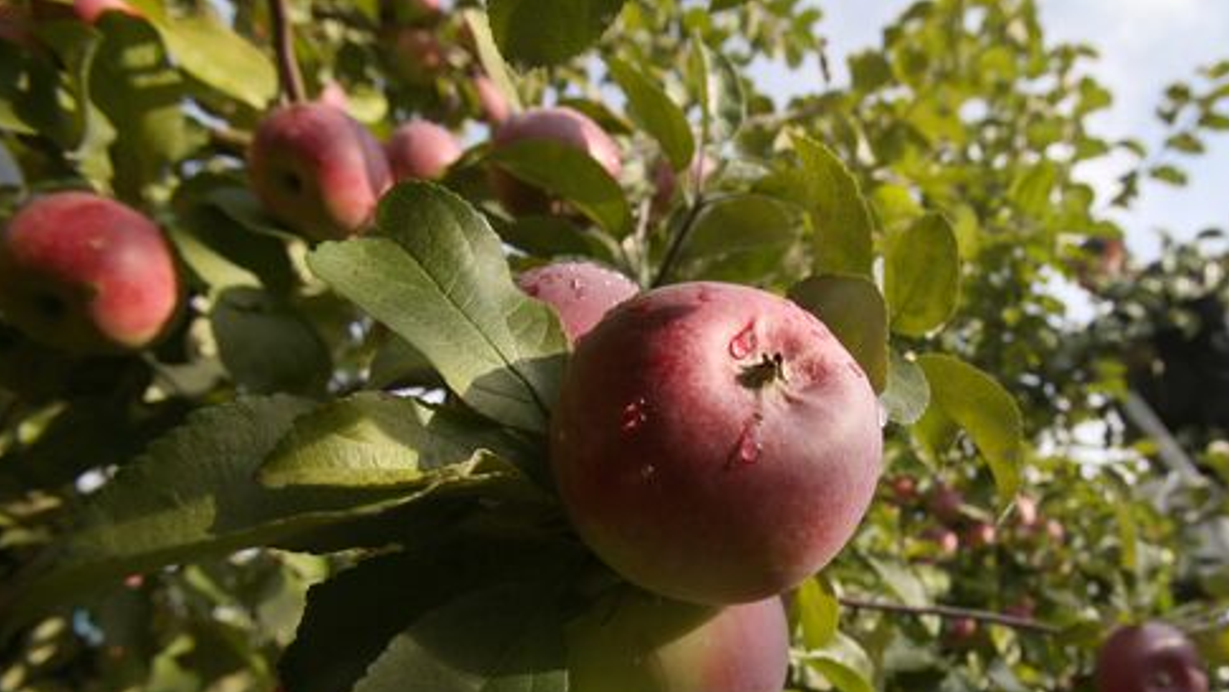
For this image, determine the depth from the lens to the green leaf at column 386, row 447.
28.3cm.
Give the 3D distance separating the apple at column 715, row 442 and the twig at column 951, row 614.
33.1cm.
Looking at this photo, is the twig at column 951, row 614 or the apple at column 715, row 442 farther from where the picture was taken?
The twig.
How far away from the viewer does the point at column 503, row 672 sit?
28.6cm.
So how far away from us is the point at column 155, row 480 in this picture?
27.9cm.
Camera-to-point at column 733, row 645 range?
33.2cm.
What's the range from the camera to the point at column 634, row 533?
28.4cm.
